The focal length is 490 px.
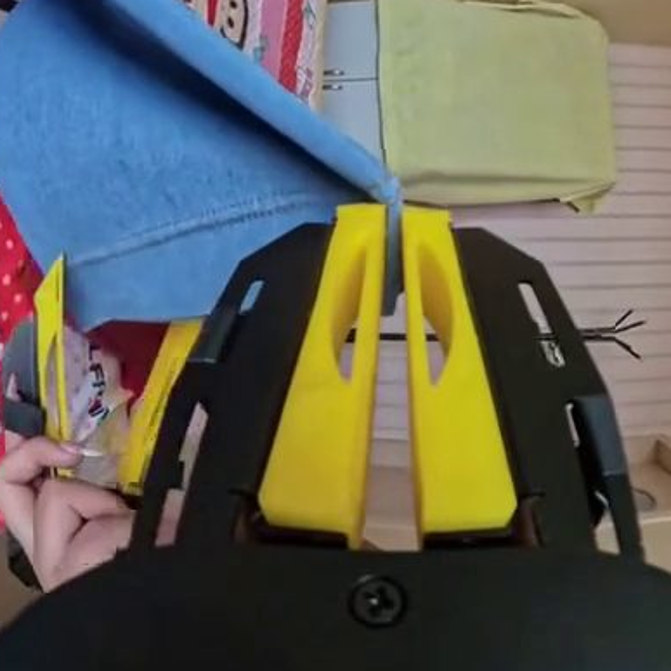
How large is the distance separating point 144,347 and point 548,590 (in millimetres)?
619

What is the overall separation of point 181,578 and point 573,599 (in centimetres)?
4.7

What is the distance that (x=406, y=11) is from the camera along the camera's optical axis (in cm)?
194.8

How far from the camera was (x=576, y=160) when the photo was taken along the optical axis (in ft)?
6.40

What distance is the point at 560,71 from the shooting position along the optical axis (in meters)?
1.88

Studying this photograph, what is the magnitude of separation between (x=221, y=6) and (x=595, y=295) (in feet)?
6.96

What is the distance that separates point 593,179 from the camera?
1.96m

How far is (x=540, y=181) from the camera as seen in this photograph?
2019 millimetres

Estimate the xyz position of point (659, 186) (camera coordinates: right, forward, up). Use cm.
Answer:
(159.8, 198.3, 67.5)

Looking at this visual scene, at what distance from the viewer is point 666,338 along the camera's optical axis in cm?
209.9

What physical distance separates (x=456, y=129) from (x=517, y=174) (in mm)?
350

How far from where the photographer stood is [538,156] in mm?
1978

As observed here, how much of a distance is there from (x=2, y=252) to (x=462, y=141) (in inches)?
79.51

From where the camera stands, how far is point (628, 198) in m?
2.04

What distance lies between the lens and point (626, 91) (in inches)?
76.88

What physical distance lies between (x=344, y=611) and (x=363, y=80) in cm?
237.8

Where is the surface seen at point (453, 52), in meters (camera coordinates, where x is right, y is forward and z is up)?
(0.529, 1.949, 1.291)

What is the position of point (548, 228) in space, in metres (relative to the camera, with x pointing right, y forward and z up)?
(1.039, 2.190, 0.498)
